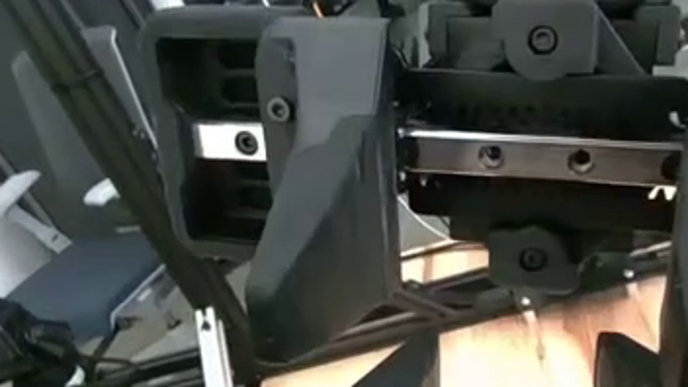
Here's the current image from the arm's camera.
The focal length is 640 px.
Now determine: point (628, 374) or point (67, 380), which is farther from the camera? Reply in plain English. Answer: Probably point (67, 380).
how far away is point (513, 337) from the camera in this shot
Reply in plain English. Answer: Roughly 599 millimetres from the viewpoint.
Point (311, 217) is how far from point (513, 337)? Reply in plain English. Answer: Straight line: 543 millimetres.
